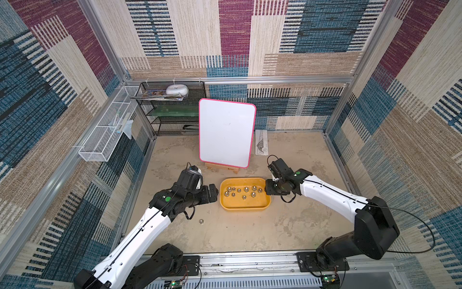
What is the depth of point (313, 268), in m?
0.733
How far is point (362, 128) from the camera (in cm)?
93.7
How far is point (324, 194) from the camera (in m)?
0.532
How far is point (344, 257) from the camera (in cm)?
57.6
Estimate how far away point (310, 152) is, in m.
1.127
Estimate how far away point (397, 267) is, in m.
0.753
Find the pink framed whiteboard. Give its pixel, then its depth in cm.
(225, 124), 90.8 cm
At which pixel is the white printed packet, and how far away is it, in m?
(261, 135), 1.204 m
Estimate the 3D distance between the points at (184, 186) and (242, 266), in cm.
46.6
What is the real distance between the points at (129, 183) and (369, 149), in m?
1.247
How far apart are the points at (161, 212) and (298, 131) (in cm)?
104.1
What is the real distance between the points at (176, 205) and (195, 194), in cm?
12.5
